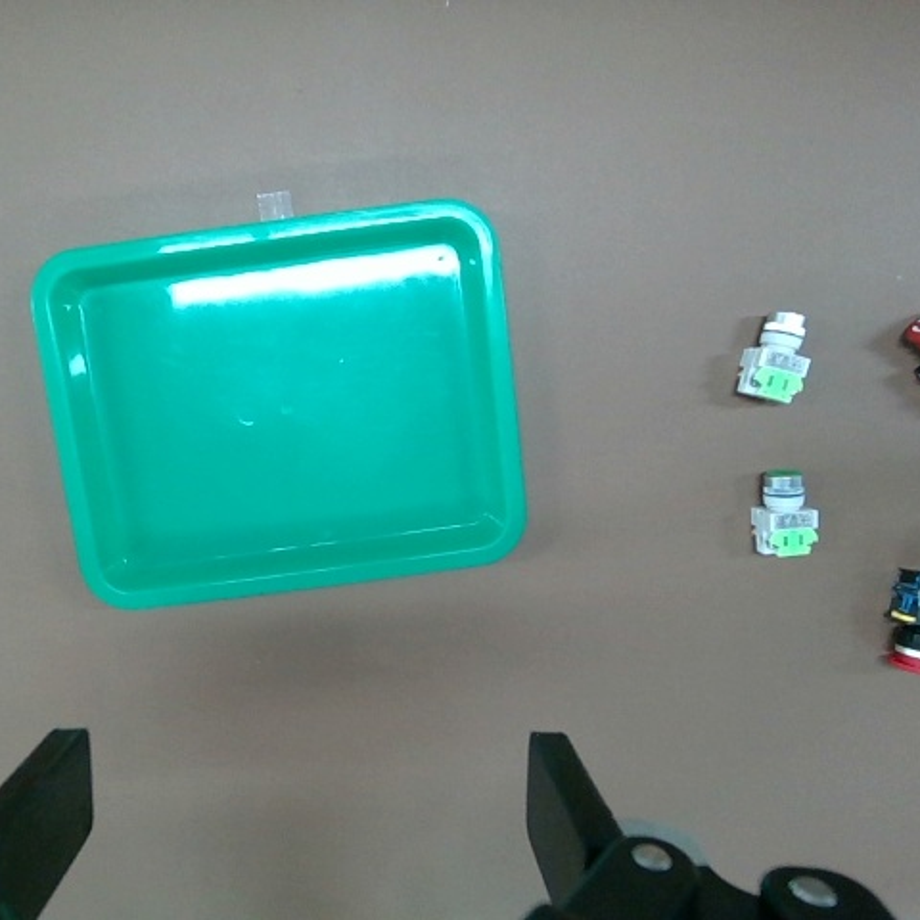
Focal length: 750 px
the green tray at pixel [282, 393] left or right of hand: left
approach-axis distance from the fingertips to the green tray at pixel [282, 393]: 15.9 inches
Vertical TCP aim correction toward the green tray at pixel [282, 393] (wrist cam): up
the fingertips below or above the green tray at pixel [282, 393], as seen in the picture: below
